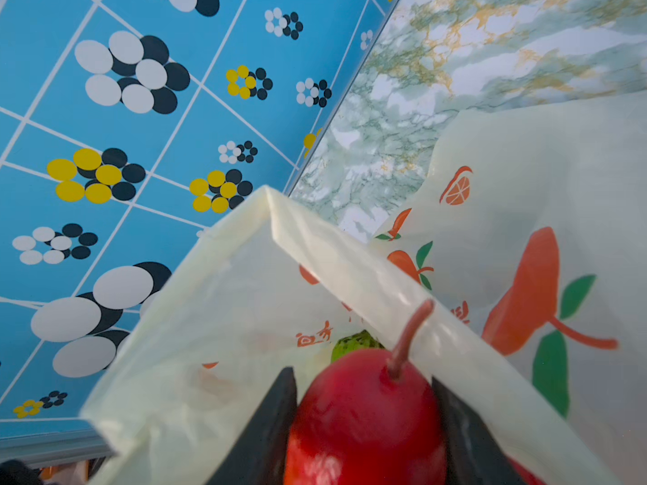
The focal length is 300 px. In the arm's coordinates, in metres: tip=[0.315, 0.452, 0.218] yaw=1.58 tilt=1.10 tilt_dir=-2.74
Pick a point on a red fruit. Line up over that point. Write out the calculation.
Red fruit: at (364, 419)
Going straight down, the gripper lands at: (354, 381)
Error right in the image ≈ 0.016 m
Error up in the image ≈ -0.008 m
Image right, in the arm's axes = (cos(yaw), sin(yaw)) = (cos(1.58), sin(1.58)) = (-0.009, 1.000)
Image up, in the arm's axes = (-sin(yaw), cos(yaw)) = (-1.000, -0.009)
Move = error right × image right + error up × image up = 0.016 × (-0.009, 1.000) + (-0.008) × (-1.000, -0.009) = (0.008, 0.016) m
New position = tip + move = (0.315, 0.452) + (0.008, 0.016) = (0.323, 0.468) m
Length of the move = √(0.008² + 0.016²) = 0.018 m
Already lined up (within 0.02 m)? 0.018 < 0.02, so yes
